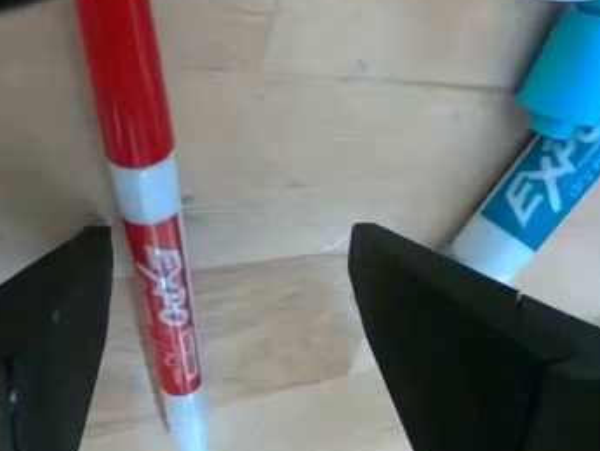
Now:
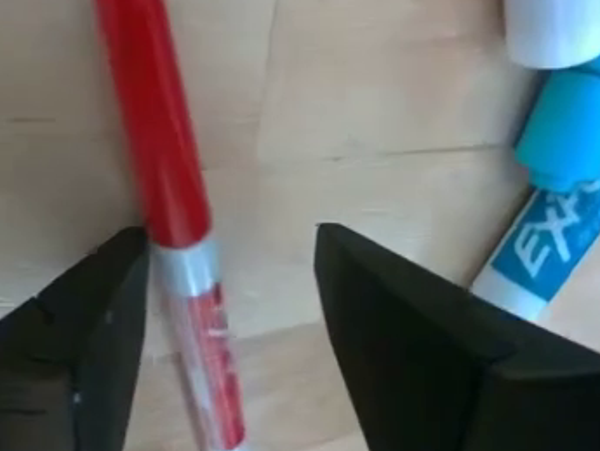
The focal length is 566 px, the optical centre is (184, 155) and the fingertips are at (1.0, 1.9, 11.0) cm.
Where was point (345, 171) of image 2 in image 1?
[348, 93]
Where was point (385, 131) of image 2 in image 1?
[392, 55]
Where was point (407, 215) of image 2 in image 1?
[405, 153]
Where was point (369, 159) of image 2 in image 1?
[373, 84]
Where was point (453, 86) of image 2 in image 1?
[464, 21]
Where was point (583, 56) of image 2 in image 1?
out of view
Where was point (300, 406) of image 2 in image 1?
[281, 344]
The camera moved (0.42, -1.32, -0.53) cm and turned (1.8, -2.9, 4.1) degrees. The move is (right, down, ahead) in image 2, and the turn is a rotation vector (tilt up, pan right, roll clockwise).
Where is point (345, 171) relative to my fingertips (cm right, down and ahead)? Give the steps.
Same point in image 1: (348, 93)
Lens distortion: small
Without the rotation = (348, 93) rotated by (-1.8, 2.9, -4.1) degrees = (375, 97)
Disparity in y = 97 - 171 = -74 px
Pixels from centre = 97 - 155 = -58 px
Depth = (focal length * move down - pixels from centre * move ahead) / disparity = (566 * (-1.32) - (-58) * (-0.53)) / (-74) = (-747.12 - 30.74) / (-74) = -777.86 / (-74) = 10.5 cm
Right of the camera = (x - centre x) * depth / focal length = (345 - 184) * 10.5 / 566 = 3.0 cm
Down from the camera = (y - centre y) * depth / focal length = (171 - 155) * 10.5 / 566 = 0.3 cm
Offset = (right, down, depth) - fingertips = (3.0, 0.3, 10.5) - (1.0, 1.9, 11.0) = (2.0, -1.6, -0.5) cm
Between the fingers? maybe
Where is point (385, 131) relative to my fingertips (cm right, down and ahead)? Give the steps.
Same point in image 1: (392, 55)
Lens distortion: small
Without the rotation = (392, 55) rotated by (-1.8, 2.9, -4.1) degrees = (417, 56)
Disparity in y = 56 - 131 = -75 px
Pixels from centre = 56 - 155 = -99 px
Depth = (focal length * move down - pixels from centre * move ahead) / disparity = (566 * (-1.32) - (-99) * (-0.53)) / (-75) = (-747.12 - 52.47) / (-75) = -799.59 / (-75) = 10.7 cm
Right of the camera = (x - centre x) * depth / focal length = (385 - 184) * 10.7 / 566 = 3.8 cm
Down from the camera = (y - centre y) * depth / focal length = (131 - 155) * 10.7 / 566 = -0.5 cm
Offset = (right, down, depth) - fingertips = (3.8, -0.5, 10.7) - (1.0, 1.9, 11.0) = (2.8, -2.4, -0.3) cm
Between the fingers? no
